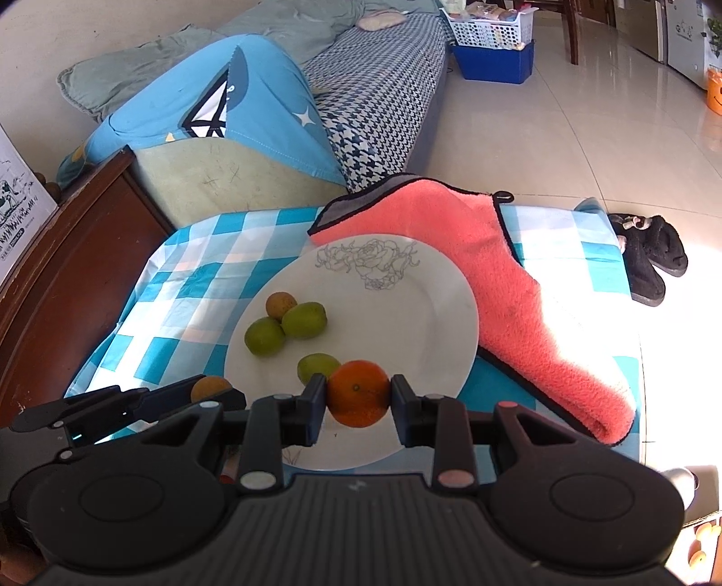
Not the pixel distance, the real one: how far is the pink towel at [519, 280] from the spot at [413, 217]?
[1] 12.1cm
[2] 53.5cm
[3] 32.6cm
[4] 19.9cm
[1]
Is the plate at [406, 307] or is the checked bench at [181, 280] the farther one from the camera?
[1] the checked bench
[2] the plate
[1]
the depth at the spot at [327, 309]?
[1] 14.7cm
[2] 28.2cm
[3] 7.6cm
[4] 54.4cm
[2]
Quick one: depth of the pink towel at [519, 280]?
[1] 20.7cm
[2] 11.4cm
[3] 3.5cm
[4] 6.3cm
[1]
What's the as-the-crow-flies distance from the plate at [406, 307] to the spot at [335, 365]?
[1] 7.2cm
[2] 3.9cm
[3] 13.4cm
[1]
I'd like to know which is nearer the camera: the spot at [587, 76] or the spot at [182, 203].
[1] the spot at [587, 76]
[2] the spot at [182, 203]
[2]
how far is the checked bench at [181, 280] from the spot at [453, 460] in real life
[1] 26.5cm
[2] 72.5cm
[3] 43.8cm
[4] 119.9cm
[3]
